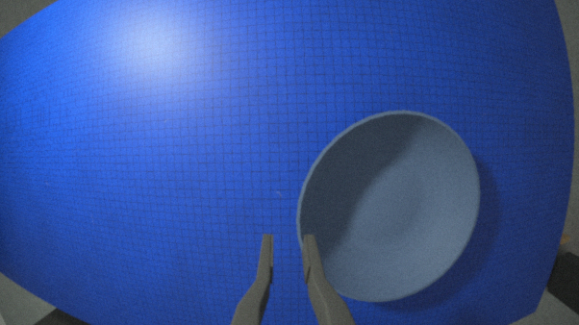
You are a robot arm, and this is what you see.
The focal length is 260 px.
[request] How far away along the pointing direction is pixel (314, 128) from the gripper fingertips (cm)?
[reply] 14.8 cm in the pointing direction.
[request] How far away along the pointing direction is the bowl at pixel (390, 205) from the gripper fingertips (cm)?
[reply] 10.9 cm in the pointing direction.
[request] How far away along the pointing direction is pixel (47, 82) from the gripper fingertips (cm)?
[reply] 21.1 cm in the pointing direction.
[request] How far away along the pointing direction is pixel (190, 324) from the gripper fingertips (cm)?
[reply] 6.7 cm in the pointing direction.
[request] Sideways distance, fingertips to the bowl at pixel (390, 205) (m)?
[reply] Estimate: 0.115 m to the right.
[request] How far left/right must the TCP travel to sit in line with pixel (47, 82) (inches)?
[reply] 14.4 in to the left to line up with pixel (47, 82).
